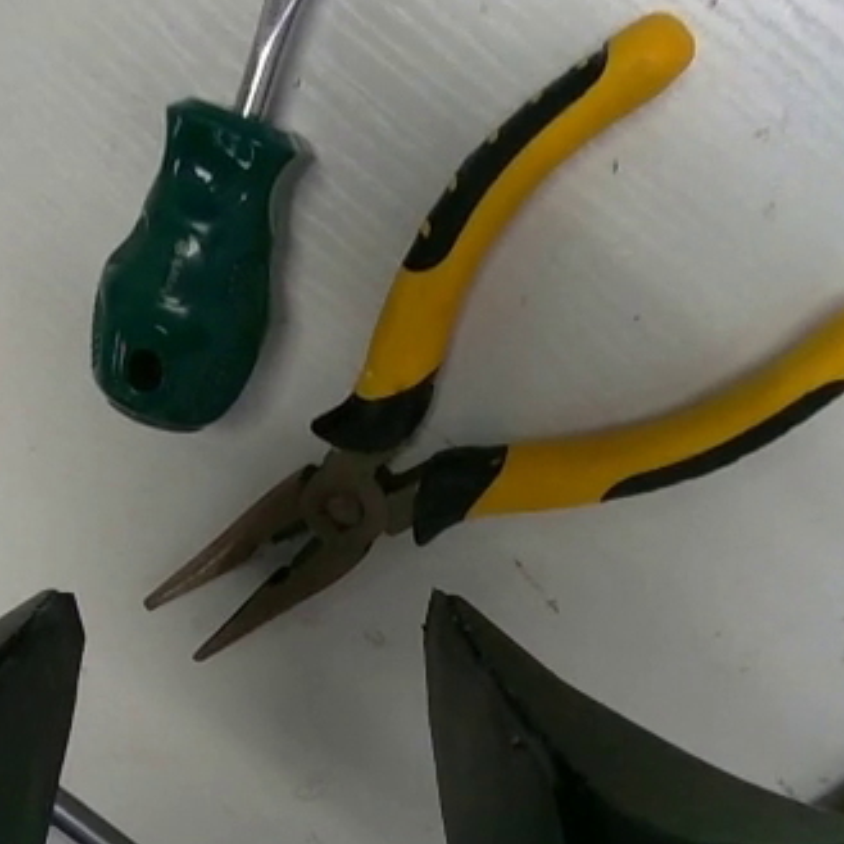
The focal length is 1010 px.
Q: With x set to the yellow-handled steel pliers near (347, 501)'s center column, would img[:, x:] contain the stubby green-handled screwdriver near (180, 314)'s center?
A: no
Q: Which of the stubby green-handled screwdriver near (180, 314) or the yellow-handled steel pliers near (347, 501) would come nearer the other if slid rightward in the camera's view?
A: the stubby green-handled screwdriver
